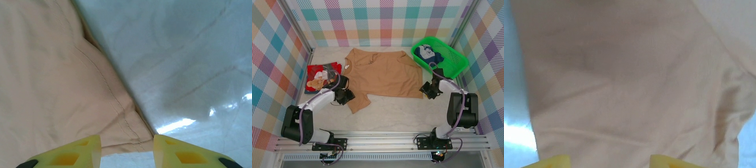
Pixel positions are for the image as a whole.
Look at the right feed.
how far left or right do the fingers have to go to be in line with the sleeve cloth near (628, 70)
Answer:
1.1 centimeters to the right
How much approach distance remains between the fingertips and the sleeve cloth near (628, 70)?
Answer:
5.0 centimeters
